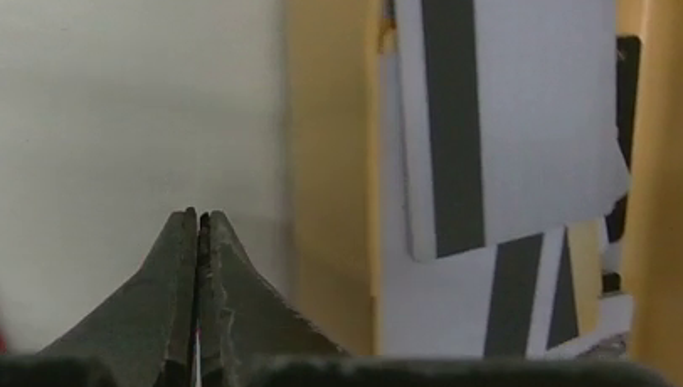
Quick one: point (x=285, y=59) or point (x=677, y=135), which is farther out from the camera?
point (x=677, y=135)
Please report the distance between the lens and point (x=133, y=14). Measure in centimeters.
14.0
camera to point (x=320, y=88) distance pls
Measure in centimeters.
13.6
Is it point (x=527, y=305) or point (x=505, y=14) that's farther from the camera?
point (x=527, y=305)
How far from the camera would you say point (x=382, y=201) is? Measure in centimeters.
16.1
